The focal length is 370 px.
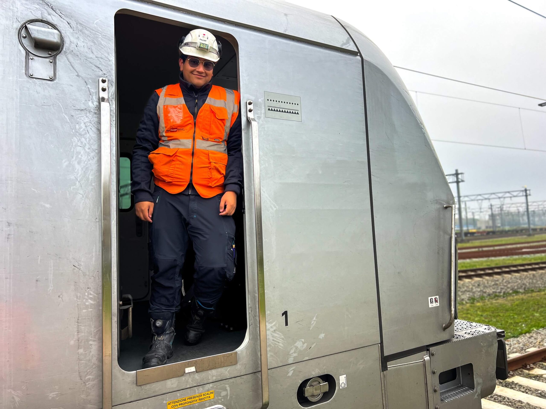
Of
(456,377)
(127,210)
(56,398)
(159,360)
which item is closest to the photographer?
(56,398)

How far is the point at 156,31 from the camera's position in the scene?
2.60 meters

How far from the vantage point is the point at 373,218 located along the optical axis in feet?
7.69

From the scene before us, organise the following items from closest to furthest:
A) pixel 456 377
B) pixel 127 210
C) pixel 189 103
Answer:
pixel 189 103, pixel 456 377, pixel 127 210

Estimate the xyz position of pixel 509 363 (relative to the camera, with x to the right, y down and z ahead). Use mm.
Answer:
(2943, 1975, 4625)

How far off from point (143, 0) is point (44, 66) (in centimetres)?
57

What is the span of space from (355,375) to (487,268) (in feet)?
41.7

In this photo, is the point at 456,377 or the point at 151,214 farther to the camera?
the point at 456,377

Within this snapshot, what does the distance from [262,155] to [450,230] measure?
1.59m

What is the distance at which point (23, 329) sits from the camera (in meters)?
1.43

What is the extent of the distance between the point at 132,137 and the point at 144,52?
1378 mm

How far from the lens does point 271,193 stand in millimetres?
2021

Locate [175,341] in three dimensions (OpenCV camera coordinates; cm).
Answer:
(-63, 89, 241)

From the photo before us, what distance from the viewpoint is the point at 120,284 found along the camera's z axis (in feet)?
11.9

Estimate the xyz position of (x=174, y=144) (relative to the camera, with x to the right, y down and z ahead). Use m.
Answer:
(-0.55, -0.34, 2.07)

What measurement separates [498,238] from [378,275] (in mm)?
45094

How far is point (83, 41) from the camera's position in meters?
1.66

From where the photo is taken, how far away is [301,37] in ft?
7.47

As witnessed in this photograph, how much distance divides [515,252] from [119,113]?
21914 mm

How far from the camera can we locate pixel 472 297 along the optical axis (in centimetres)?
888

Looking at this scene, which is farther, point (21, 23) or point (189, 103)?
point (189, 103)

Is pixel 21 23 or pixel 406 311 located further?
pixel 406 311

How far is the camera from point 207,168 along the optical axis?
6.90 feet
